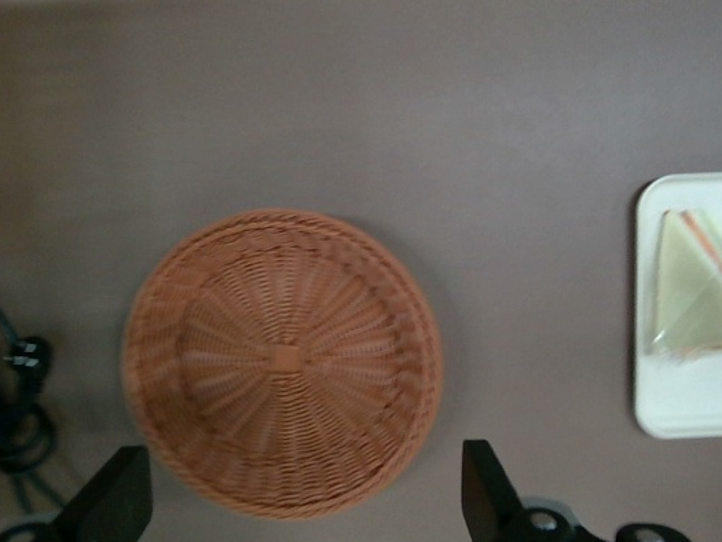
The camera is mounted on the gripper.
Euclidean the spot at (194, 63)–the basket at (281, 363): 30.4 cm
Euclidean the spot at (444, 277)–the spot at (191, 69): 32.0 cm
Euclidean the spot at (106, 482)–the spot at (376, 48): 47.4 cm
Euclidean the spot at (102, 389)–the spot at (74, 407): 3.6 cm
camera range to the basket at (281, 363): 53.4 cm
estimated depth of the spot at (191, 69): 52.0 cm
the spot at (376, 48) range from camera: 51.0 cm
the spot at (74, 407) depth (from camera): 56.4 cm
